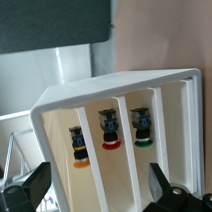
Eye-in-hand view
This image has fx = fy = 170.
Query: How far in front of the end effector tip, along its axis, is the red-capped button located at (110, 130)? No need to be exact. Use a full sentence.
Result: Along the tool axis, the red-capped button located at (110, 130) sits beyond the tool tip by 18 centimetres.
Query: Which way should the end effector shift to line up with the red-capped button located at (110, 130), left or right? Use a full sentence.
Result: Relative to the end effector, the red-capped button located at (110, 130) falls on the right.
